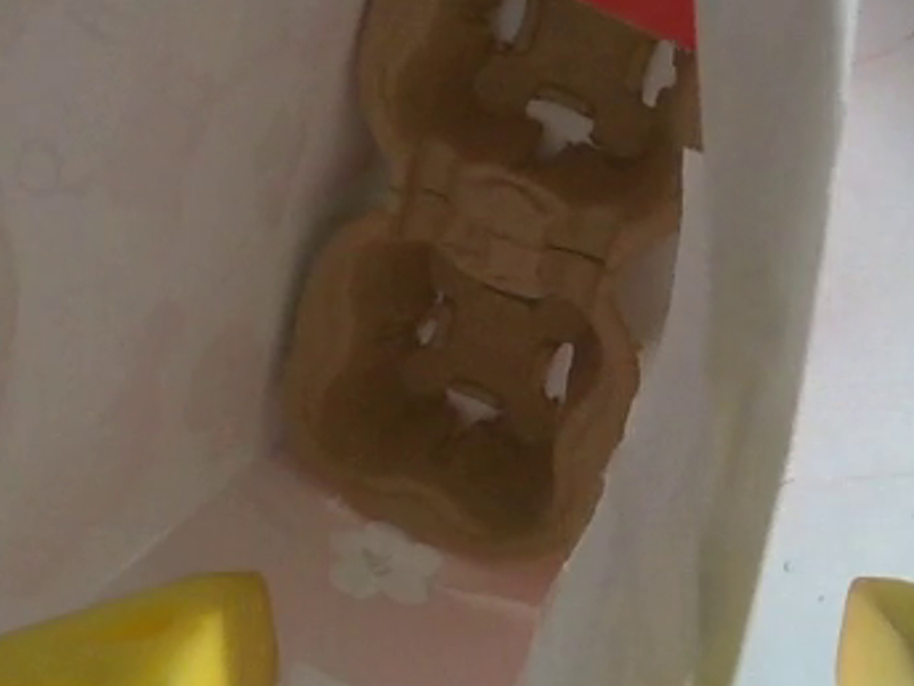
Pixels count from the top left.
fingers -> the bag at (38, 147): lateral, vertical, depth? A rough figure will do. Don't use digits.
=> Ten centimetres to the left, then zero centimetres up, then twelve centimetres forward.
How far forward, along the gripper's axis, is the brown pulp cup carrier from the tips of the jaws? A rough figure will do. Don't use digits.
=> Twenty-three centimetres.
Is the brown pulp cup carrier further left than the gripper is? Yes or no?
=> Yes.
